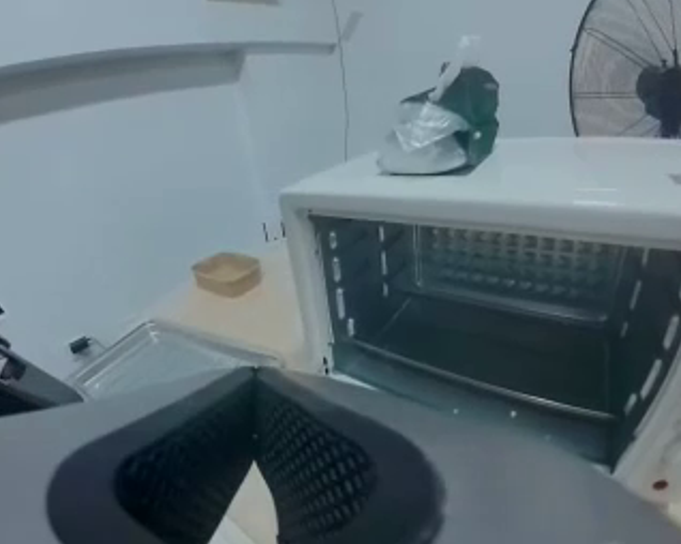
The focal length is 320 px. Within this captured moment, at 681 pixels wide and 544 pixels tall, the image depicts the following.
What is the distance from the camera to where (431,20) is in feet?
4.42

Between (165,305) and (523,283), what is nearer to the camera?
(523,283)

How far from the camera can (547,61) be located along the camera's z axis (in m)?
1.19

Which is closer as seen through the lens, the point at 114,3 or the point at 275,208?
the point at 114,3

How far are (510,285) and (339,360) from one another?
0.28 meters

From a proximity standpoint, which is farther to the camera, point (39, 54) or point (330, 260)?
point (39, 54)

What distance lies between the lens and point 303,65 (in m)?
1.52

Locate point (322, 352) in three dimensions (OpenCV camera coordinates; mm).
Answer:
(-20, 98, 397)

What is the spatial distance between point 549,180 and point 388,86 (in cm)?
169.8

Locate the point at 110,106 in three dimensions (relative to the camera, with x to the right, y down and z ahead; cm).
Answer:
(-88.0, -63.7, 93.8)

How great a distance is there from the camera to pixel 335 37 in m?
1.59

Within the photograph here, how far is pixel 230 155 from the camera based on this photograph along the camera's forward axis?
1.43 m

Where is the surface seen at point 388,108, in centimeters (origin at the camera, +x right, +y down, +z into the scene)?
(29.9, -89.3, 168.0)

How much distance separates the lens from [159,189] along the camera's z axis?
1.19m

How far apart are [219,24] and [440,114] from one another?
4.470ft

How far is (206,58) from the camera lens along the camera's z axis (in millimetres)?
1201

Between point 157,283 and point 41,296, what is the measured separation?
0.50 metres

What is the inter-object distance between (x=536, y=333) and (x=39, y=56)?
143.4 centimetres

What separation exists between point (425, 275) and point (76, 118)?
4.197 ft

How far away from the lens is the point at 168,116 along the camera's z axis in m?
1.14

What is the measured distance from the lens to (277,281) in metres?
0.71

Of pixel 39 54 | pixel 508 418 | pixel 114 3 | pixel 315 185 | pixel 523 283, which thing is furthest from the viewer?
pixel 114 3

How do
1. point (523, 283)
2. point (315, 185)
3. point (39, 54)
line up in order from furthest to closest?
point (39, 54)
point (523, 283)
point (315, 185)
